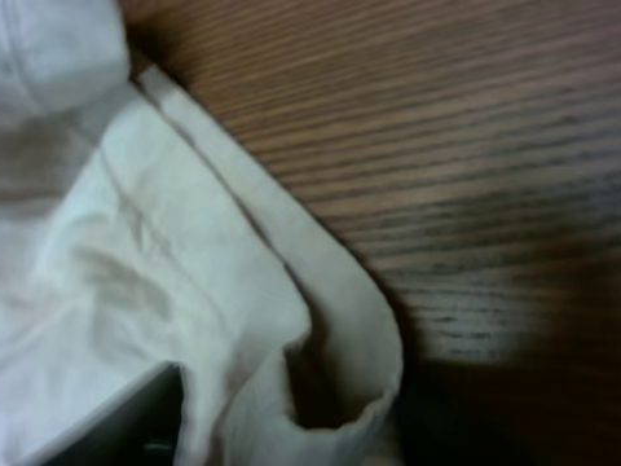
How far is point [211, 242] from point [185, 127]? Give it in mm.
44
Which would the camera see as farther away: point [424, 423] or point [277, 324]?
point [277, 324]
How far into the scene is point [185, 127], counting from the camera? Give it in mm.
142
Point [291, 42] closer than 180 mm to the lens? Reply YES or NO.
YES
Please determine how far apart point [424, 423] and point [277, 324] are. Give it in mm.
49
If I'm looking through this camera, how far away is point [158, 189]? Give it in mm.
139
So how far away from us is point [211, 242] in this picture? Give it in mm.
126
